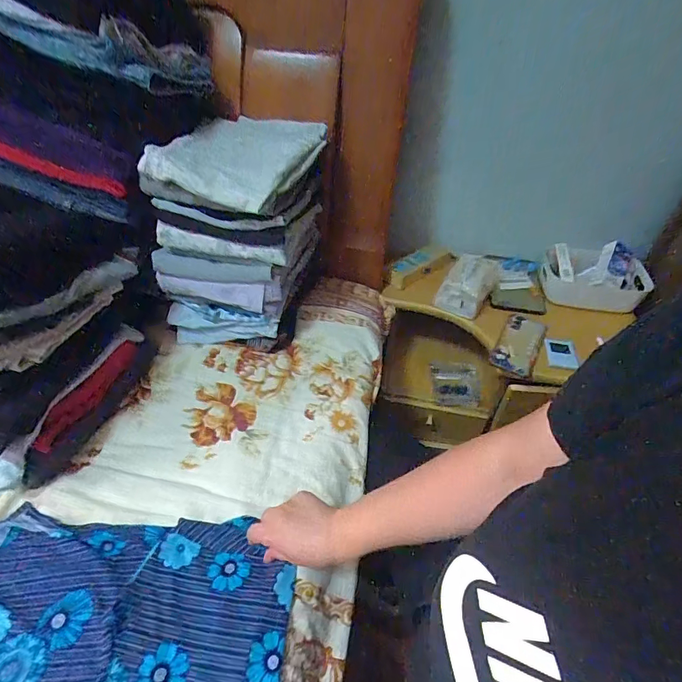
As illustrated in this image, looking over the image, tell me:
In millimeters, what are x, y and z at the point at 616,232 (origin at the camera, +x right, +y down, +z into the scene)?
(651, -257, 1007)

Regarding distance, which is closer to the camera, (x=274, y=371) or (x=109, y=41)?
(x=109, y=41)

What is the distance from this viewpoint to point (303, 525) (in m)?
0.477

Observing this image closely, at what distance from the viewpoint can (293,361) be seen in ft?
2.464

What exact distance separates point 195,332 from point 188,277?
110 millimetres

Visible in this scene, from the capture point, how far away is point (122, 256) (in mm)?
683

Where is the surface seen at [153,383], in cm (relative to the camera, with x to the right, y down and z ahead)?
(-30.5, 7.0, 69.4)

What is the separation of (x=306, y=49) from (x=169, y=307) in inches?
19.81

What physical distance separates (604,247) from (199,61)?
36.63 inches

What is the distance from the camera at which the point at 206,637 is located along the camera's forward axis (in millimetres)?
450

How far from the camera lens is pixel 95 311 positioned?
0.623m

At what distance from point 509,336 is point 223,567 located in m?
0.693

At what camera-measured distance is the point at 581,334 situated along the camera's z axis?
0.973 m

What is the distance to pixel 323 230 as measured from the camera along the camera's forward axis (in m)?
0.895

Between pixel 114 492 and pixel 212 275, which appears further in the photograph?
pixel 212 275

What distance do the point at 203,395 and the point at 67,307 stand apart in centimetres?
22.5

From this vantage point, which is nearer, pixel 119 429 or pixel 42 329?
pixel 42 329

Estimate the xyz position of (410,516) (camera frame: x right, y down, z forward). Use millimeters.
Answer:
(69, 173, 422)

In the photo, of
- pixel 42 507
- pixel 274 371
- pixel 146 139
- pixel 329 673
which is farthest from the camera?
pixel 274 371

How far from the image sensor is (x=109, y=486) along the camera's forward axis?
1.879ft

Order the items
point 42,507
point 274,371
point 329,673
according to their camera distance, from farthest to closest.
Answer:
point 274,371 > point 42,507 > point 329,673

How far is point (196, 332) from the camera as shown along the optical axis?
2.502ft

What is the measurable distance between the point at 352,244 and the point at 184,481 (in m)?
0.599
